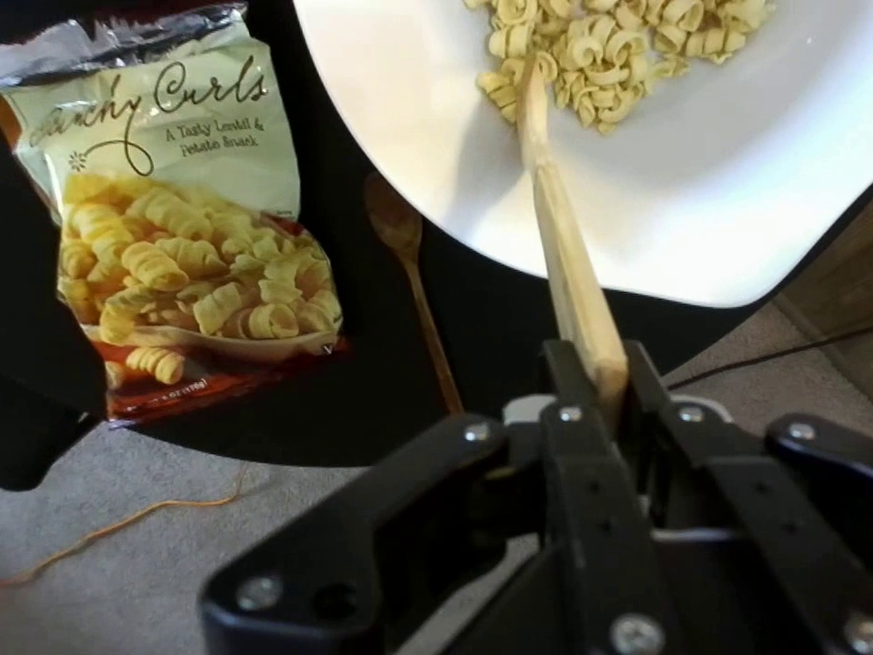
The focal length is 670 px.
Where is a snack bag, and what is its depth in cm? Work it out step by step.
Location: (139, 115)
Opposite edges: (60, 239), (294, 156)
Size in pixels = sqrt((294 - 60)**2 + (239 - 156)**2) = 248 px
Real size ~ 16.6 cm
Depth = focal length * real size / size in pixels = 670 * 16.6 / 248 = 44.8 cm
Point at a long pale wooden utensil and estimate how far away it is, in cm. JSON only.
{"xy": [587, 328], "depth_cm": 16.2}
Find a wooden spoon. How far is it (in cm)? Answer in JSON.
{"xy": [397, 224], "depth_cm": 50.2}
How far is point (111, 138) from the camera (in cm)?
43.2
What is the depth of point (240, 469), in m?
1.675
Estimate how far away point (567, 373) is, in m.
0.148
